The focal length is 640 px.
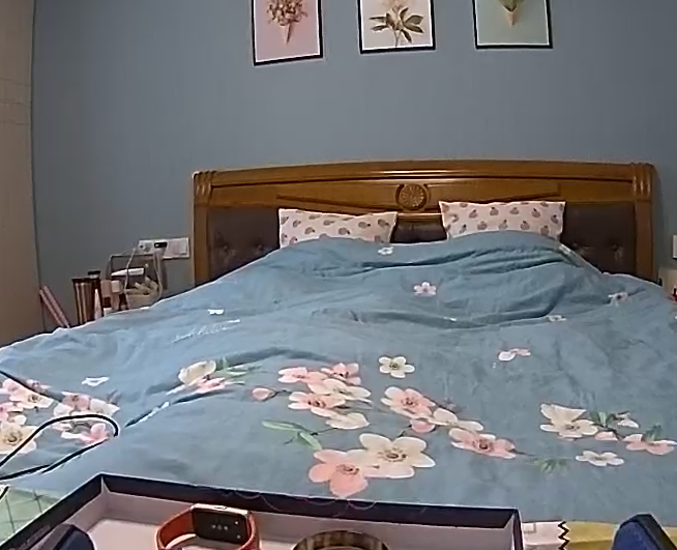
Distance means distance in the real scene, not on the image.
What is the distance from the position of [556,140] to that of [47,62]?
239.0 centimetres

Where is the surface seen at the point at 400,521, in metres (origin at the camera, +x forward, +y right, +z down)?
(0.382, 0.039, 0.156)

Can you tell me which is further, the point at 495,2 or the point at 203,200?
the point at 203,200

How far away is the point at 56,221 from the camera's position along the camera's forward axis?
2.89 m

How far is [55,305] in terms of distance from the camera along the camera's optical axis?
2884 mm

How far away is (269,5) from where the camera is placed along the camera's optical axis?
251.7 cm

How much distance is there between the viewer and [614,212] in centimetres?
217.4

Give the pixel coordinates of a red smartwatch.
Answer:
(210,545)

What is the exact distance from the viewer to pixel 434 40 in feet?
7.79

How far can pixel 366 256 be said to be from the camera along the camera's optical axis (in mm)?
2122

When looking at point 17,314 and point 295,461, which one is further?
point 17,314

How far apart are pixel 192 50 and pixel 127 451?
7.620 ft

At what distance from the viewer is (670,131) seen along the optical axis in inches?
86.06

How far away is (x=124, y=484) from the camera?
16.88 inches

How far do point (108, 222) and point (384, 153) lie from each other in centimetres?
130.7

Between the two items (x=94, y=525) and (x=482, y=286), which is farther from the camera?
(x=482, y=286)

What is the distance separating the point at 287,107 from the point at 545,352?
5.547 feet

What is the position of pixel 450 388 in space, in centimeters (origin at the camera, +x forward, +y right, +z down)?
(98.4, 17.8, 17.9)
